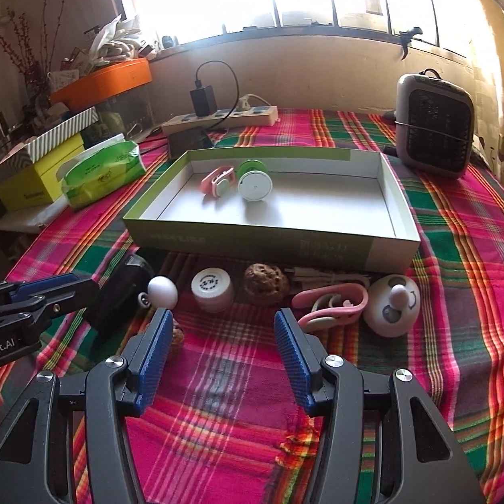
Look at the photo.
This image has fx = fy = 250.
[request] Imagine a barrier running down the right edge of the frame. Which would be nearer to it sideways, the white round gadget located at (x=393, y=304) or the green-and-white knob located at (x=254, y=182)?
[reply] The white round gadget
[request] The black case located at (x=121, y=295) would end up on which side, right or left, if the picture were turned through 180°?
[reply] Right
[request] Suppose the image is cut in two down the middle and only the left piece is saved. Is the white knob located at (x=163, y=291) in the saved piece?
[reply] Yes
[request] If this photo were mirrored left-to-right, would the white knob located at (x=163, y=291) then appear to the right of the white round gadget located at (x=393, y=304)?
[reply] Yes
